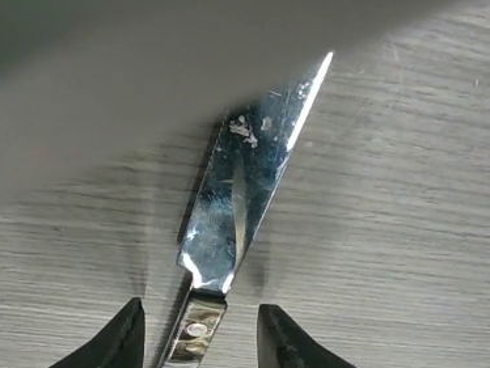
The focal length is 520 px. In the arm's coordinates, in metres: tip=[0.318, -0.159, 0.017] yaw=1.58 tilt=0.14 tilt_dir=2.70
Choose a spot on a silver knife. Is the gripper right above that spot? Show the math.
Silver knife: at (260, 132)
Where the gripper would land: (207, 296)
Offset right in the image ≈ 0.012 m
Offset up in the image ≈ 0.053 m
Image right, in the arm's axes = (cos(yaw), sin(yaw)) = (cos(1.58), sin(1.58)) = (-0.009, 1.000)
Image up, in the arm's axes = (-sin(yaw), cos(yaw)) = (-1.000, -0.009)
Move = offset right × image right + offset up × image up = 0.012 × (-0.009, 1.000) + 0.053 × (-1.000, -0.009) = (-0.053, 0.012) m
Goal = tip + move = (0.318, -0.159) + (-0.053, 0.012) = (0.265, -0.147) m
Length of the move = √((-0.053)² + 0.012²) = 0.054 m
Lined up (within 0.02 m)? 0.054 ≥ 0.02, so no
